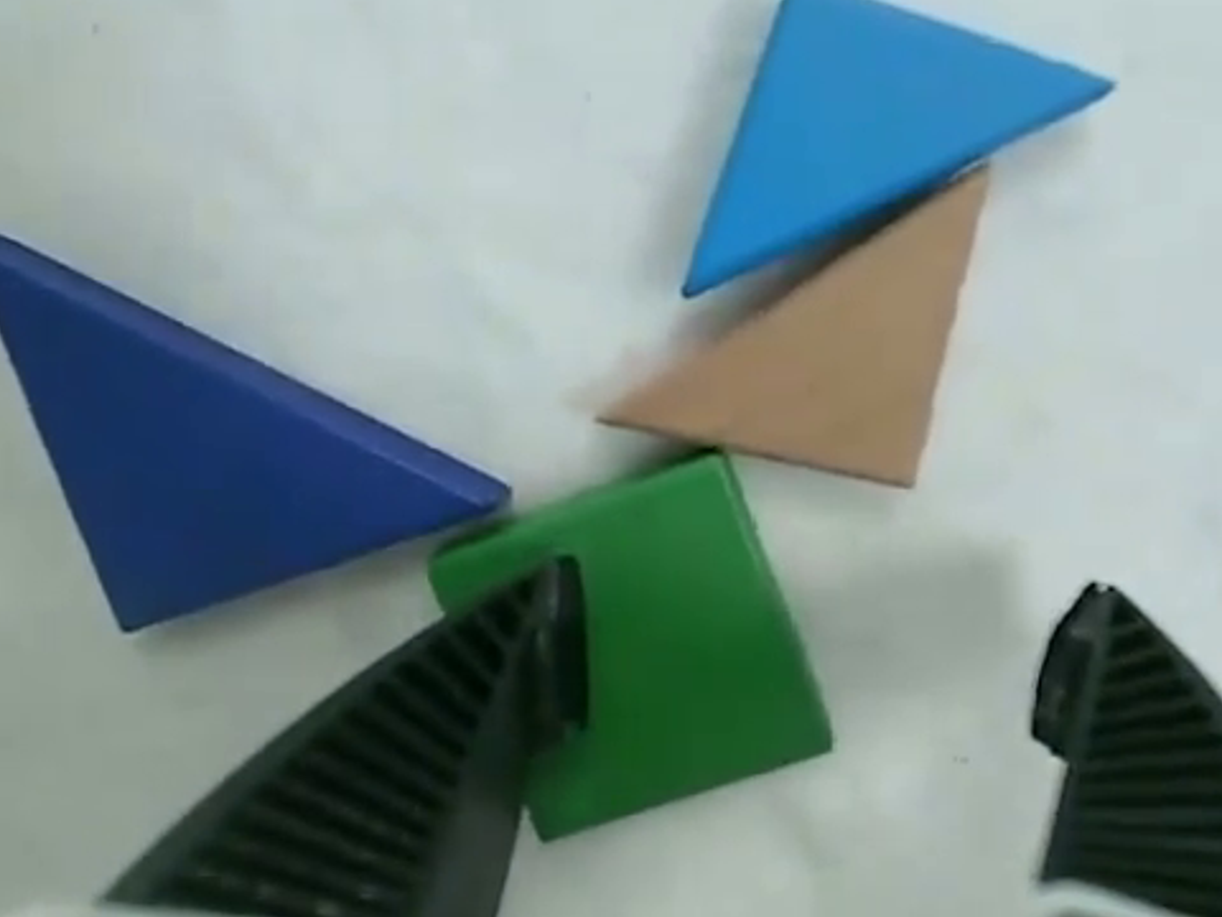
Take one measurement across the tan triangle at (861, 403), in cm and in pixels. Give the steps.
Real span ≈ 2.4 cm
Endpoints: (790, 289), (912, 483)
Span in the image = sqrt((912 - 790)^2 + (483 - 289)^2) = 229 px
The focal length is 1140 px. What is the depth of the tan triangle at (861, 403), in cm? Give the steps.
Distance = focal length * real span / span in the image = 1140 * 2.4 / 229 = 11.9 cm
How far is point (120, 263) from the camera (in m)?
0.14
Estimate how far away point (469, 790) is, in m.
0.09
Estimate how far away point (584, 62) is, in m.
0.12
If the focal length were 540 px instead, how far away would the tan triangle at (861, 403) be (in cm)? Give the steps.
Distance = focal length * real span / span in the image = 540 * 2.4 / 229 = 5.7 cm
